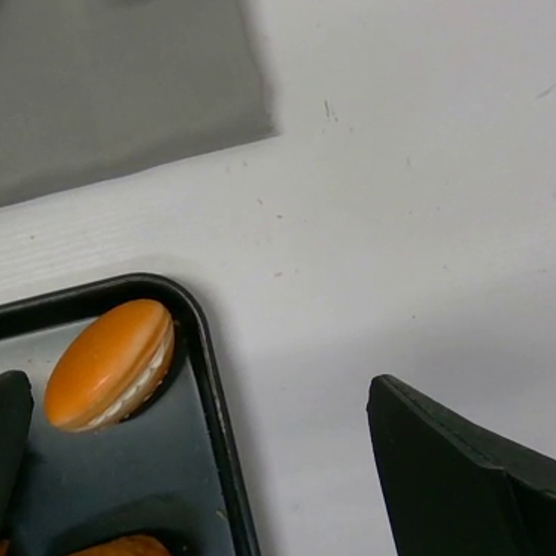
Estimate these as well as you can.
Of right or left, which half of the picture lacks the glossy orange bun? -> Right.
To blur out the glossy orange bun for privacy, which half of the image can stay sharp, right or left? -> Right.
